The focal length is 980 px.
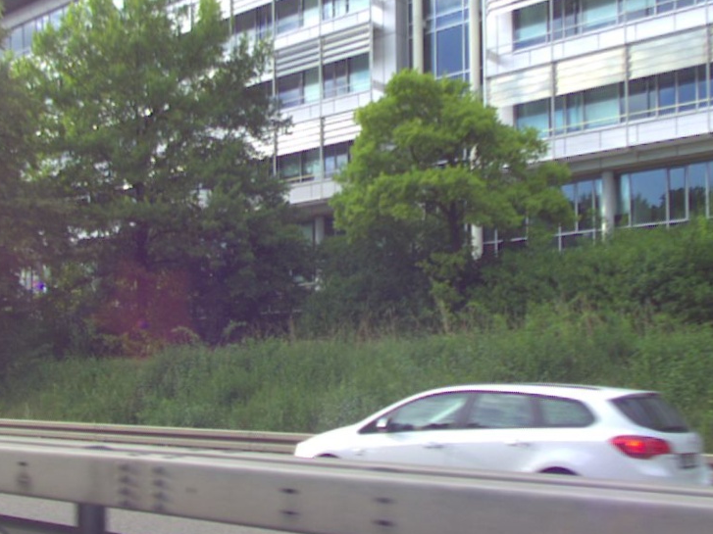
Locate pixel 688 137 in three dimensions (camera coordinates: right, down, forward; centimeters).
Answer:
(1059, -396, 3342)

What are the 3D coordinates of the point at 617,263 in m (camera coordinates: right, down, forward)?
(5.85, -0.03, 23.09)

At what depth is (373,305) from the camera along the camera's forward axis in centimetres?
2848

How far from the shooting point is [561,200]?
26660mm

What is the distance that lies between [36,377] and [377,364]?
12153 millimetres

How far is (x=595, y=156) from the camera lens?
35.4 metres

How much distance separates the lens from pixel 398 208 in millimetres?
25150

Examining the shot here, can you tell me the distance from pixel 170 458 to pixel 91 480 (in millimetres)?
2072

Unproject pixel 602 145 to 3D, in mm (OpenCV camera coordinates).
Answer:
(8509, -4056, 36078)

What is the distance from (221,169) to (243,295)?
4.16 m

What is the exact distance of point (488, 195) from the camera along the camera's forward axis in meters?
26.3

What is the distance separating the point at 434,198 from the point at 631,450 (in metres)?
18.3

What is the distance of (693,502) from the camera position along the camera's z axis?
8609 millimetres

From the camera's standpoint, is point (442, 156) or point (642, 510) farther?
point (442, 156)

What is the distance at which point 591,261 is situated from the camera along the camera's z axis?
77.4ft

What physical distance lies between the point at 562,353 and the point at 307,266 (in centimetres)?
1701

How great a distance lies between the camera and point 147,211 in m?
29.4

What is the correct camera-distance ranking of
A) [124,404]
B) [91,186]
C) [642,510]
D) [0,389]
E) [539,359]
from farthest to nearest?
[91,186]
[0,389]
[124,404]
[539,359]
[642,510]

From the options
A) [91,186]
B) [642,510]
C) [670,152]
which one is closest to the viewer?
[642,510]

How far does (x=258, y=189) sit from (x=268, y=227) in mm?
2058

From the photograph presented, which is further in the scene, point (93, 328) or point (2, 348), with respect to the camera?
point (93, 328)

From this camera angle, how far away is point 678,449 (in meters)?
8.68

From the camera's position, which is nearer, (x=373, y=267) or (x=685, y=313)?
(x=685, y=313)
